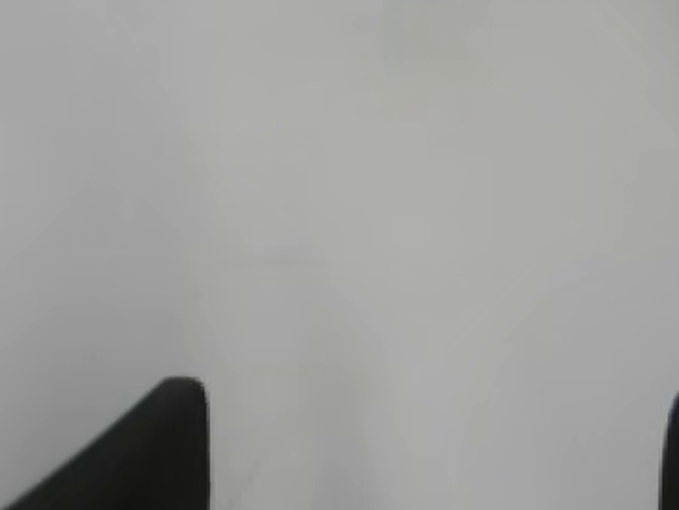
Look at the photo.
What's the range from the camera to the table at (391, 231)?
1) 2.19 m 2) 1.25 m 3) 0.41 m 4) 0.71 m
3)
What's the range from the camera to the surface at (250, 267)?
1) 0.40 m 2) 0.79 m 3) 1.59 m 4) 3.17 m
1)
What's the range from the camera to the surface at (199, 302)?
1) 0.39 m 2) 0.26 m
1)
